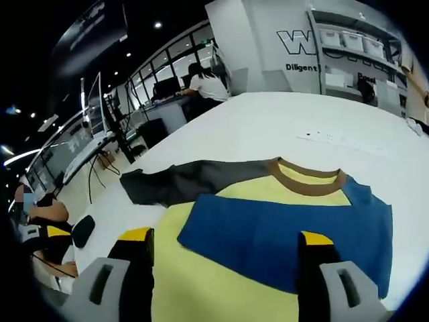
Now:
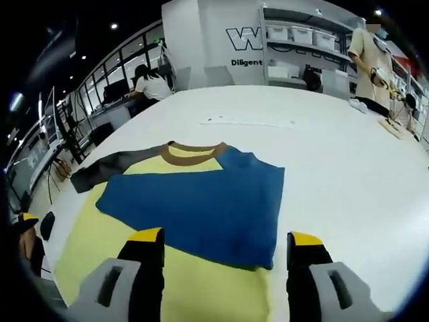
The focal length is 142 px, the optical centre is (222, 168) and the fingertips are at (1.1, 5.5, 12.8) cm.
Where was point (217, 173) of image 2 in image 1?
[347, 210]
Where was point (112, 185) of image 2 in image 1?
[204, 210]
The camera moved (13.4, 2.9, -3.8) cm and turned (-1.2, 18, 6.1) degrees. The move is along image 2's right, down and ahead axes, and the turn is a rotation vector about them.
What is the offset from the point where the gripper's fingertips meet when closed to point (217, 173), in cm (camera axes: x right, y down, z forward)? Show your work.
Same point in image 1: (347, 210)
Lens distortion: too large to triangulate
Depth ≈ 21.4 cm
Right of the camera = (x − centre x) × depth / focal length = (217 − 222) × 21.4 / 142 = -0.8 cm
Down from the camera = (y − centre y) × depth / focal length = (173 − 168) × 21.4 / 142 = 0.8 cm
Offset = (right, down, depth) − fingertips = (-0.8, 0.8, 21.4) − (1.1, 5.5, 12.8) = (-1.9, -4.7, 8.6) cm
Between the fingers? no
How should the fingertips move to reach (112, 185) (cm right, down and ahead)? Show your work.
Same point in image 1: (204, 210)
Lens distortion: too large to triangulate
Depth ≈ 21.5 cm
Right of the camera ≈ -21.5 cm
Down from the camera ≈ 3.4 cm
Offset = (right, down, depth) − fingertips = (-21.5, 3.4, 21.5) − (1.1, 5.5, 12.8) = (-22.6, -2.1, 8.7) cm
Between the fingers? no
